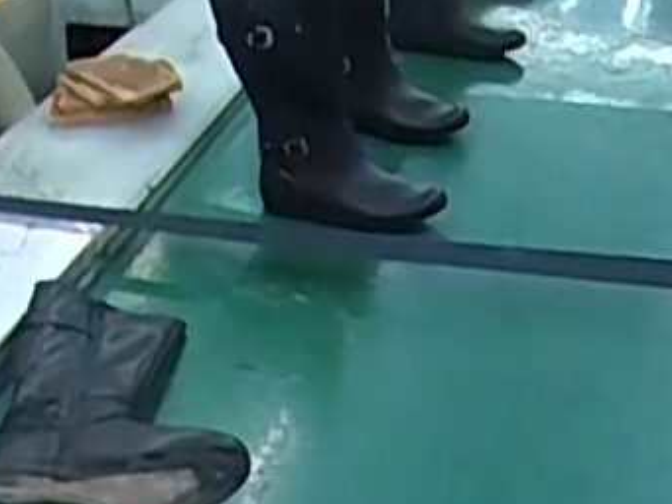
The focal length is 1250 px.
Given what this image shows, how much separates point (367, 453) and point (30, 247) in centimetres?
56.1

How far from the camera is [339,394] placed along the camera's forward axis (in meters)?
1.356

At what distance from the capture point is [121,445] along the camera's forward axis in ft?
3.701

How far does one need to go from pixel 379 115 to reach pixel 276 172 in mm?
285

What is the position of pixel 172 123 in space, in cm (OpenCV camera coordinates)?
(-24.7, -19.5, 188.8)

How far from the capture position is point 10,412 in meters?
1.270

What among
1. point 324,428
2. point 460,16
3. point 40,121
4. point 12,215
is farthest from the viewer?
point 460,16

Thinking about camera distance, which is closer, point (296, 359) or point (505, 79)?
point (296, 359)

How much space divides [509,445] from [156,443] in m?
0.367

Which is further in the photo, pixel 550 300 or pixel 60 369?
pixel 550 300

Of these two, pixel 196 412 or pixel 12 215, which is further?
pixel 12 215

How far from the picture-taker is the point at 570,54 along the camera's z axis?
262.1 centimetres

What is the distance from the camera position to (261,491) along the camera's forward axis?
118.9 cm

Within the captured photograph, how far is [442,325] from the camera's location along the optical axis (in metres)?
1.458

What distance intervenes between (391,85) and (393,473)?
2.803 ft

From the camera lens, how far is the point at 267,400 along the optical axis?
1.346 m

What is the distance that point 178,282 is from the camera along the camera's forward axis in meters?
1.604

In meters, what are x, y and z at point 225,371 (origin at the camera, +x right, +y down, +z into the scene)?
(-0.125, 0.135, 1.409)

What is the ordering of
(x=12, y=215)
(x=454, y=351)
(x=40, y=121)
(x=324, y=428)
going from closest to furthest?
(x=324, y=428) < (x=454, y=351) < (x=12, y=215) < (x=40, y=121)

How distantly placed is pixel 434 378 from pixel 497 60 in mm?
1184

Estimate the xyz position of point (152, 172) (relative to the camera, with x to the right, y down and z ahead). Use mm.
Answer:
(-260, -113, 1772)

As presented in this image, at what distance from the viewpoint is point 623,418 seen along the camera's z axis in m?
1.268

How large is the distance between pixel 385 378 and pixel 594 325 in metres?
0.251
